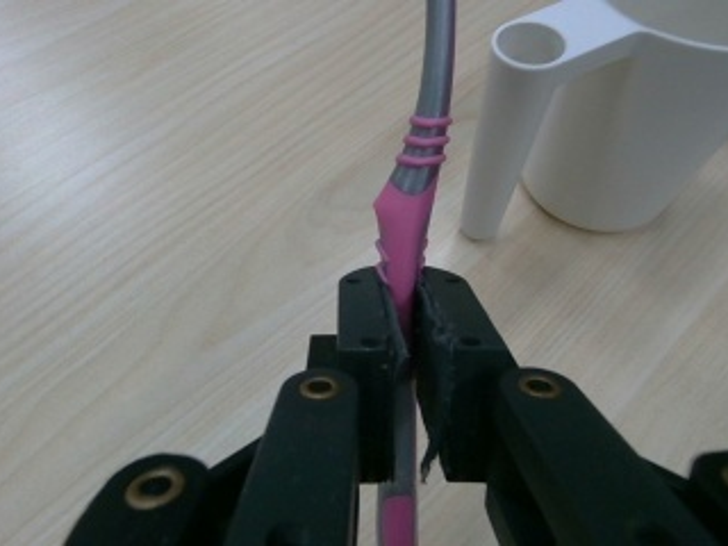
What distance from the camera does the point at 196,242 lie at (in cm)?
22.9

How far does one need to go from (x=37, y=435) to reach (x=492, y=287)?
0.193m

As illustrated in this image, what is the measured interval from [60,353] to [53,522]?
6.5cm

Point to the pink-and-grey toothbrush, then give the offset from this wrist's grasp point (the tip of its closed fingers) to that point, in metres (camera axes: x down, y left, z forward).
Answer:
[424,137], offset (-0.030, -0.002, -0.025)

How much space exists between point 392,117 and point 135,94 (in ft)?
0.485

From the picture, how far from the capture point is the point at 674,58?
141mm

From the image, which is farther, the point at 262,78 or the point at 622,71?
the point at 262,78

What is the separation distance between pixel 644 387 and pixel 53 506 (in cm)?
22.6

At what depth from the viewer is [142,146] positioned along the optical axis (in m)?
0.259

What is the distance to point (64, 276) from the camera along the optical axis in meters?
0.222

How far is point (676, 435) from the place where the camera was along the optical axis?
0.183 meters

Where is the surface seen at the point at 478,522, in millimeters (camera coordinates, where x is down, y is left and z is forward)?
(87, -40, 171)

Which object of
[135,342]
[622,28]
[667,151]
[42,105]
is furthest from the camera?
[42,105]

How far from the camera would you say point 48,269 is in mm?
224

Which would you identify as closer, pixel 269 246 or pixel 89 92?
pixel 269 246

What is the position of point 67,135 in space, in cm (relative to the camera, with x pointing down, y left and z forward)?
(-7.5, 16.2, 26.4)

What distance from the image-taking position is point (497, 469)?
0.074 meters

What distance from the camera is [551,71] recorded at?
0.137 m
